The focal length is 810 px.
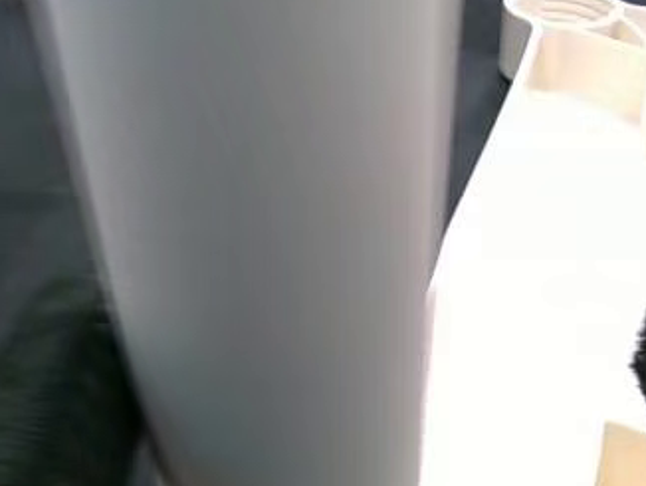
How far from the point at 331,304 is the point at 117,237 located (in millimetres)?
21

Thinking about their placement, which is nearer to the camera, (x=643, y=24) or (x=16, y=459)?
(x=16, y=459)

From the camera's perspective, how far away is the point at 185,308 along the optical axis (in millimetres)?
72

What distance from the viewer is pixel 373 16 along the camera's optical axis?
0.062 meters

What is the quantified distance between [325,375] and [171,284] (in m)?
0.016

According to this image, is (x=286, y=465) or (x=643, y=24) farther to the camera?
(x=643, y=24)

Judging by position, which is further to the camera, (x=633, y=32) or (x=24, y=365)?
(x=633, y=32)

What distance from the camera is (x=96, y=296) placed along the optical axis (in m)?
0.084

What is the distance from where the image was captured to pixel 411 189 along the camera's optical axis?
0.232ft

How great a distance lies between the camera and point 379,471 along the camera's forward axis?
0.084m

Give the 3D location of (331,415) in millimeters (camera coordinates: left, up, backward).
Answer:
(-1, -17, -77)

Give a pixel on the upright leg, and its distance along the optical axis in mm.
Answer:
[266,215], 67 mm

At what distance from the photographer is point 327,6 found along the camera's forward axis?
60 mm

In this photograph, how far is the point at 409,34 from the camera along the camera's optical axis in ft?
0.209

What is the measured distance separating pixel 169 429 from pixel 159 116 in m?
0.032

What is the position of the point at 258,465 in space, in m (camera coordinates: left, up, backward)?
(0.006, -0.022, -0.080)

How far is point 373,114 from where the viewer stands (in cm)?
6.5
